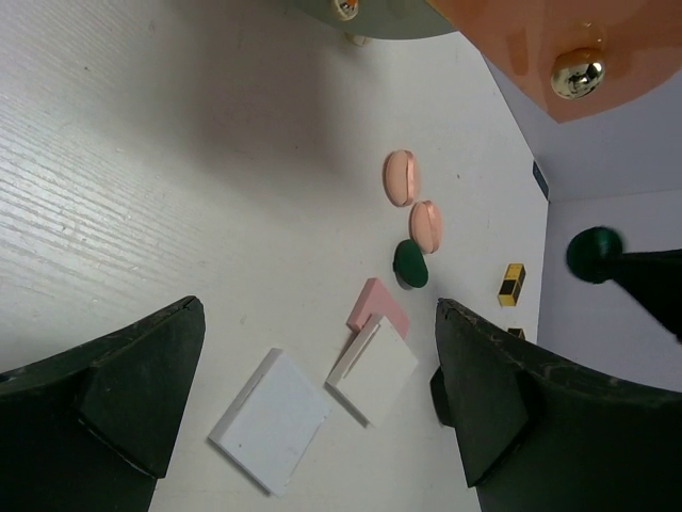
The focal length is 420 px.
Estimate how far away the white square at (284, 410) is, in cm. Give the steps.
Actual size ≈ 7.5 cm
Edges: (243, 468), (307, 379)
Size in pixels = √((307 - 243)² + (468 - 379)²) = 110 px
Distance = focal length × actual size / size in pixels = 420 × 7.5 / 110 = 28.6 cm
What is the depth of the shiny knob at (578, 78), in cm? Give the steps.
Actual size ≈ 2.1 cm
Edges: (578, 49), (578, 98)
Size in pixels = 98 - 49 = 49 px
Distance = focal length × actual size / size in pixels = 420 × 2.1 / 49 = 18.0 cm
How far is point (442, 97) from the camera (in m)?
0.52
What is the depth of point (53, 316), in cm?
20.5
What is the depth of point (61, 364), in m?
0.09
